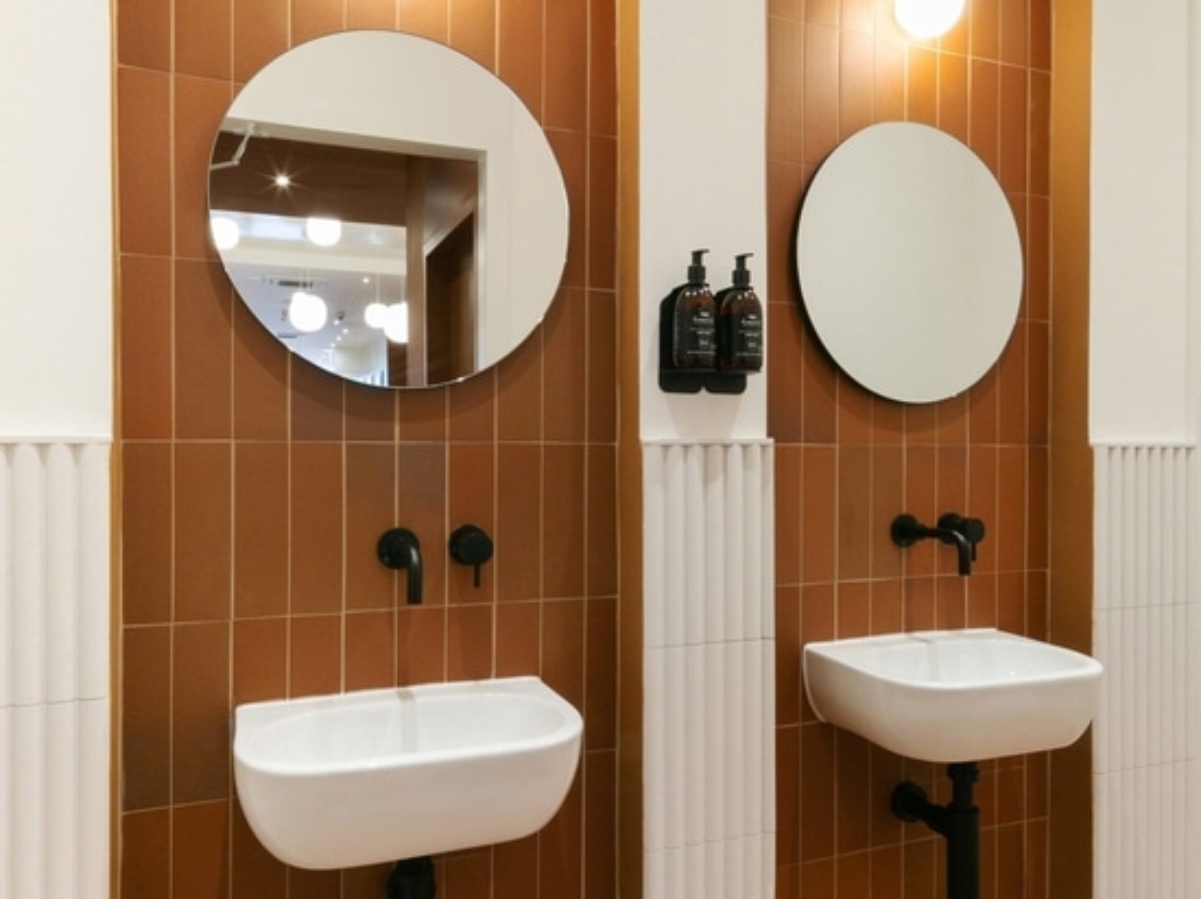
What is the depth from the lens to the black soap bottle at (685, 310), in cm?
175.0
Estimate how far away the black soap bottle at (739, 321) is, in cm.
177.4
